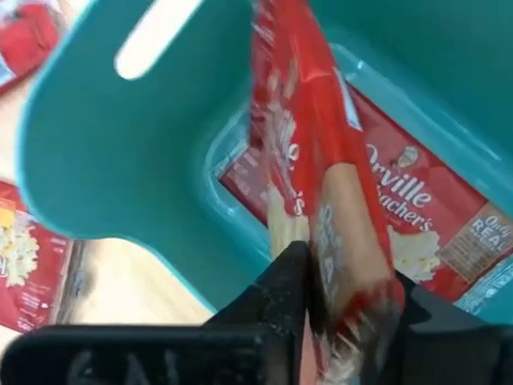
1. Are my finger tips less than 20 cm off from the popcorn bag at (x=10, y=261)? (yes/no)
No
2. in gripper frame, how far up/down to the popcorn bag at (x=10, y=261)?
Down: 7.9 cm
